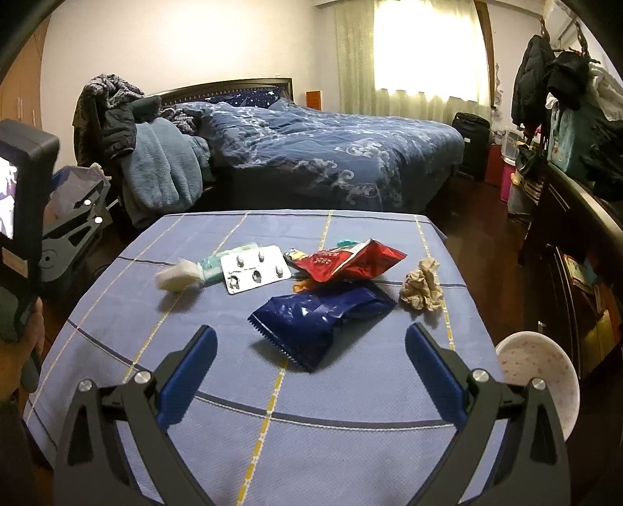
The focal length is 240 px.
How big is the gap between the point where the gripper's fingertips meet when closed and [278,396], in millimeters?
93

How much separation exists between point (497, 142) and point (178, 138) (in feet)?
9.45

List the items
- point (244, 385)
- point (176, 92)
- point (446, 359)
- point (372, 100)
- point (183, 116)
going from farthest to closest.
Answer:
point (372, 100) > point (176, 92) > point (183, 116) > point (244, 385) > point (446, 359)

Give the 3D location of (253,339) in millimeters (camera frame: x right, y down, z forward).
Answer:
(-58, 80, 220)

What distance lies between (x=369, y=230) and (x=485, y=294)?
0.92 metres

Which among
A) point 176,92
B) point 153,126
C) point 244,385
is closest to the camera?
point 244,385

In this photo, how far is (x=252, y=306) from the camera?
25.6 cm

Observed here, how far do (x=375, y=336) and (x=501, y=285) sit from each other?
1150 millimetres

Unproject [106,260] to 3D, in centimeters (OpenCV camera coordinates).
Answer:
(-146.7, 1.3, 123.1)

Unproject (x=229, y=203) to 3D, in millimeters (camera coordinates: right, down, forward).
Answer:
(-315, -209, 857)

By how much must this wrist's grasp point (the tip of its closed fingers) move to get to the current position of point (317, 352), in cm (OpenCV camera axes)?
(0.3, 4.3, 6.2)

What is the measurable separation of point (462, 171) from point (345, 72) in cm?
211.6

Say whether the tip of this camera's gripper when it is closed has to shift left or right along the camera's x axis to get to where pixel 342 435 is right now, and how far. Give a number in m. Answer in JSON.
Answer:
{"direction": "right", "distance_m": 0.021}

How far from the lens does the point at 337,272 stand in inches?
9.18

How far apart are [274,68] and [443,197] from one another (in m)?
2.47

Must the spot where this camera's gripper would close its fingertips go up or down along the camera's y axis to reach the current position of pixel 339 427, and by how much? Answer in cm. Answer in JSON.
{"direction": "down", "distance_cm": 9.2}

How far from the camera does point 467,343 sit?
0.20m

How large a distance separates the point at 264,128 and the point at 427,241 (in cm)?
77.9

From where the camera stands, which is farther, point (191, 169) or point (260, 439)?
point (191, 169)

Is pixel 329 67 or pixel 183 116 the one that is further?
pixel 329 67

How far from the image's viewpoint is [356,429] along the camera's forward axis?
14.6 cm

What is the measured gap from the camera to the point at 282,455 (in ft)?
0.43

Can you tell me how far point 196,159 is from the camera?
72.0cm

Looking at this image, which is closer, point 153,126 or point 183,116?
point 153,126

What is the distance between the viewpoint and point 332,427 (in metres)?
0.15

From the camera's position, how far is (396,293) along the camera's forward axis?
261 mm

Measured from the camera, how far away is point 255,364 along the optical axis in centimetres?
19.7
